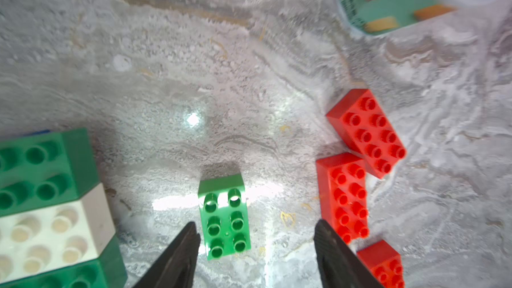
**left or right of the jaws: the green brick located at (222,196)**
Relative to the end effector, the green brick located at (222,196) falls on the left.

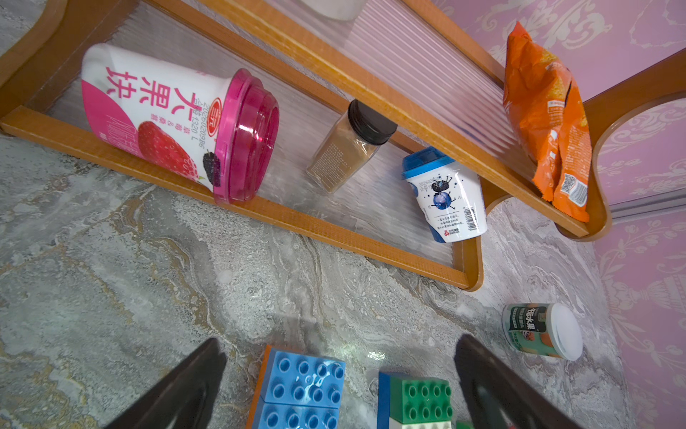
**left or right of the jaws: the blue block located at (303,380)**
Relative to the end effector, the blue block located at (303,380) falls on the left.

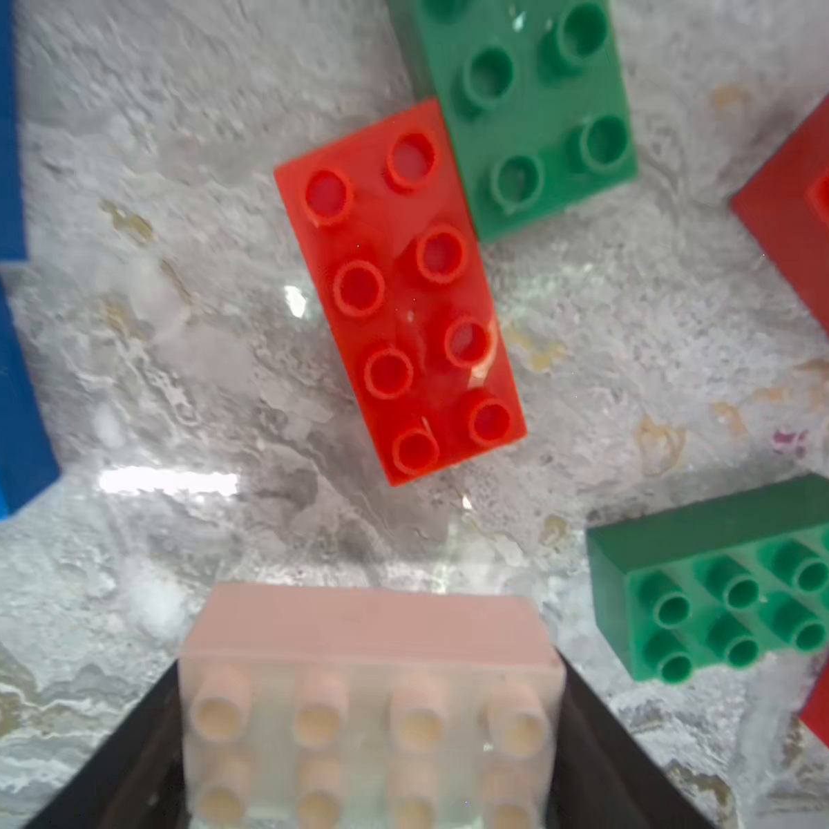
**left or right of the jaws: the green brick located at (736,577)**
Relative to the end effector, the green brick located at (736,577) falls on the right.

